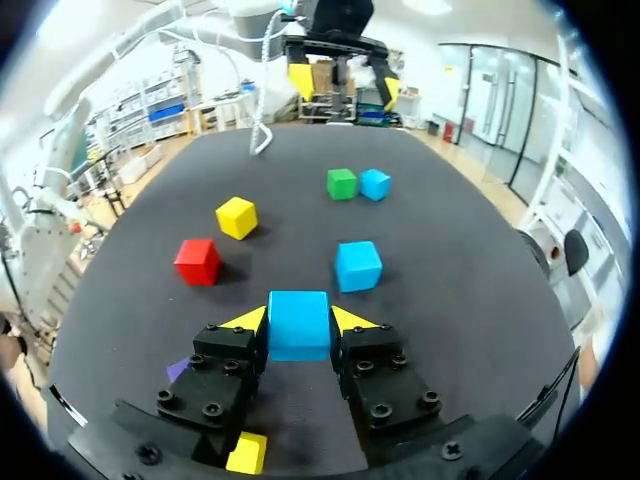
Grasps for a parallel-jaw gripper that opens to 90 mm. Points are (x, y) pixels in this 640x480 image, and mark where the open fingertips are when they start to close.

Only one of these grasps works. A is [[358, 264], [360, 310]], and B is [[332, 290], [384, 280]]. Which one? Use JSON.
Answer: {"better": "B", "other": "finger_hits_object"}

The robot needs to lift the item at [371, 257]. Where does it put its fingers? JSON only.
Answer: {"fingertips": [[341, 242], [370, 310]]}

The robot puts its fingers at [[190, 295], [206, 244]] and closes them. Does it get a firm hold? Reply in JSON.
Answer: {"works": true}

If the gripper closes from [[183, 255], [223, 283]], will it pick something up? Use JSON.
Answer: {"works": true}

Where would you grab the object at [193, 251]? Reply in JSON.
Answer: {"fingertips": [[171, 288], [234, 250]]}

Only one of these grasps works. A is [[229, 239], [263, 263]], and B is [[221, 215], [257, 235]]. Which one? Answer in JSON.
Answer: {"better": "B", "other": "finger_hits_object"}

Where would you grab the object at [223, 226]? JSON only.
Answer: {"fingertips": [[211, 218], [262, 237]]}

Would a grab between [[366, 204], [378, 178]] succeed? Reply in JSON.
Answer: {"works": true}

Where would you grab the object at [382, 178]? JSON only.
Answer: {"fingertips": [[352, 179], [395, 201]]}

